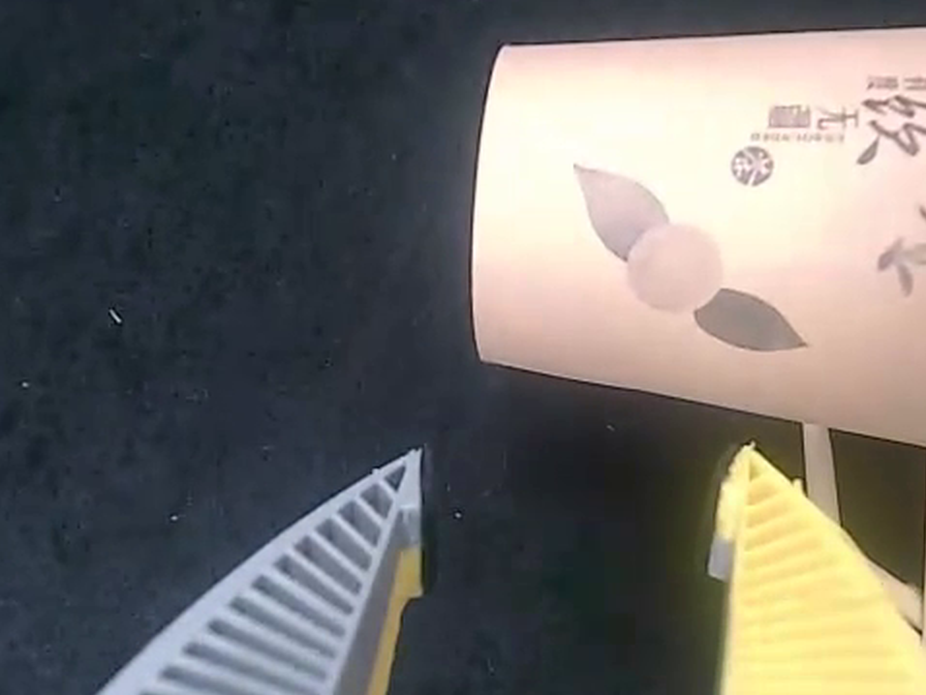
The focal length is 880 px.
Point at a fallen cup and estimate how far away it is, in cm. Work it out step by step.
Location: (797, 250)
Opposite edges: (814, 33), (814, 423)
Span in the image = 423 − 33 = 390 px
Real span ≈ 5.6 cm
Distance = focal length × real span / span in the image = 880 × 5.6 / 390 = 12.6 cm
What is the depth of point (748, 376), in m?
0.128
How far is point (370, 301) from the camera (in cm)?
17.9
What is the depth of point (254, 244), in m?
0.179
